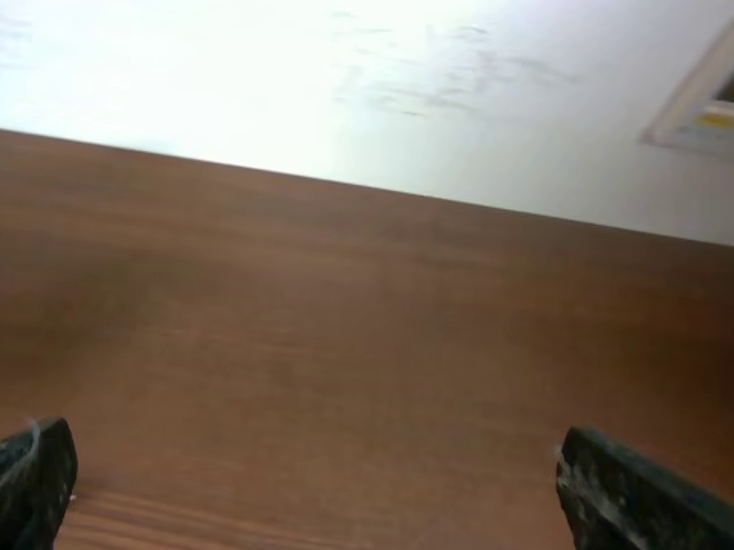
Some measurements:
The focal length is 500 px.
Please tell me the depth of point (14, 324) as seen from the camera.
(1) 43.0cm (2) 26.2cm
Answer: 1
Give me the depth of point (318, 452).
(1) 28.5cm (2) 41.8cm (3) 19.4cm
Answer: 2
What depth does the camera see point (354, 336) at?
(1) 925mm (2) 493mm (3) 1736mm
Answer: 2
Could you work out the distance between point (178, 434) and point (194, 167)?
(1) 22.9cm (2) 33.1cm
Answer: 2
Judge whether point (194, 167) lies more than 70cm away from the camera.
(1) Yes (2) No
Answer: 2
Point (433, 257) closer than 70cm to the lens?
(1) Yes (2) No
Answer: 1
